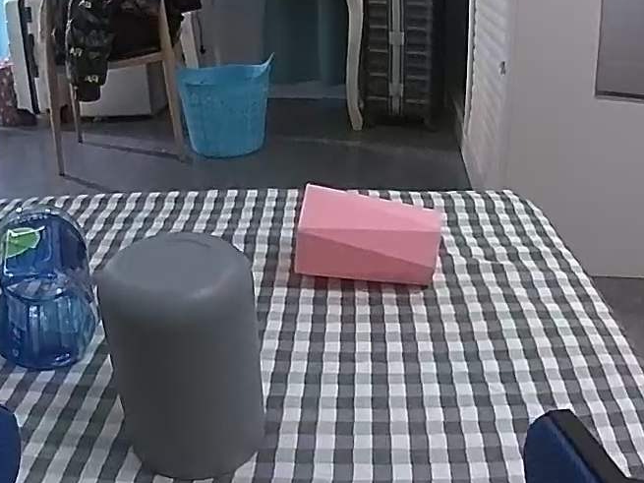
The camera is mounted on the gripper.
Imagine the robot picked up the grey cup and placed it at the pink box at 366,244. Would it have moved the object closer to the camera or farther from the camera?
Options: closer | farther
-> farther
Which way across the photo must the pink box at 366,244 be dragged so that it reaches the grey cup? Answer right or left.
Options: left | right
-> left
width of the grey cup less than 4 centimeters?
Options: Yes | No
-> No
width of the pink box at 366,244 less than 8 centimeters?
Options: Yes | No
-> Yes
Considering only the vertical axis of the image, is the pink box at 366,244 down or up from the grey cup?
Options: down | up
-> up
